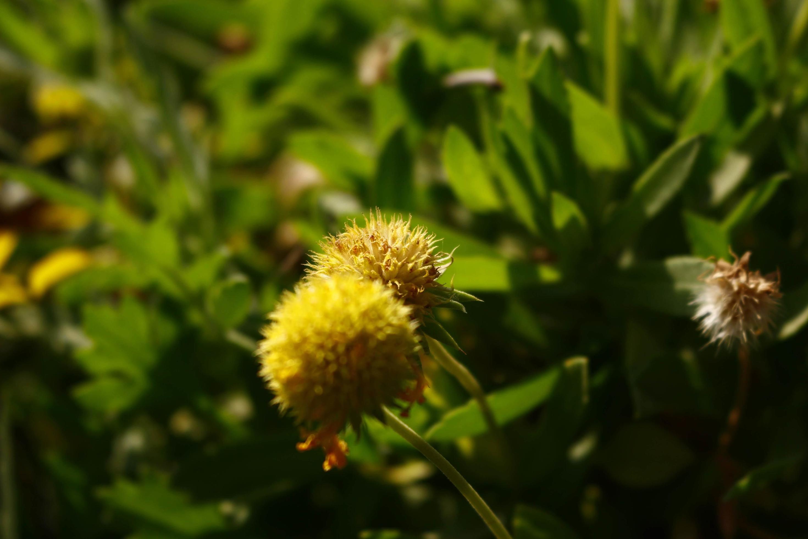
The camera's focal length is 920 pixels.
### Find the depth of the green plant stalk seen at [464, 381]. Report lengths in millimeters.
158 mm

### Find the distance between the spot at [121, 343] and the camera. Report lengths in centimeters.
21.3 cm

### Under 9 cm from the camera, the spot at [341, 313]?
no

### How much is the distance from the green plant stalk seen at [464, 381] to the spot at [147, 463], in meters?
0.112 m

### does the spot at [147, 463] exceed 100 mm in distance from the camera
yes

